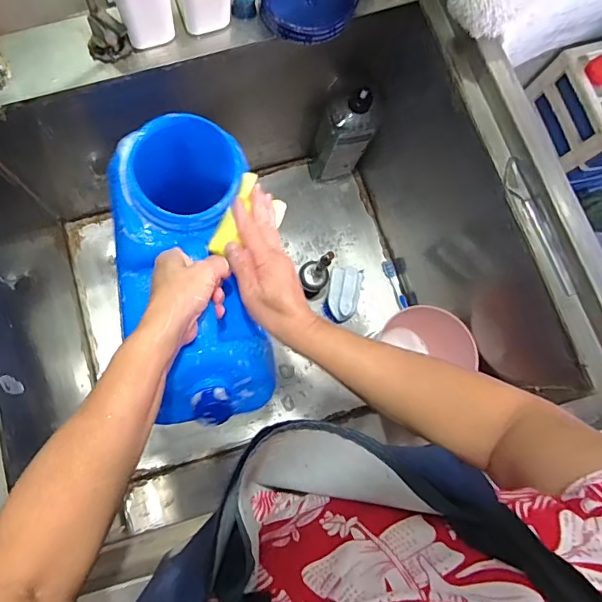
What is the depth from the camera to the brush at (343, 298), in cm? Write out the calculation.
Edges: (350, 266), (336, 323)
Real size across the line of sight ≈ 11.0 cm
Size in pixels = √((350 − 336)² + (323 − 266)²) = 59 px
Focal length ≈ 460 px
Distance from the camera = focal length × real size ÷ size in pixels = 460 × 11.0 ÷ 59 = 85.8 cm
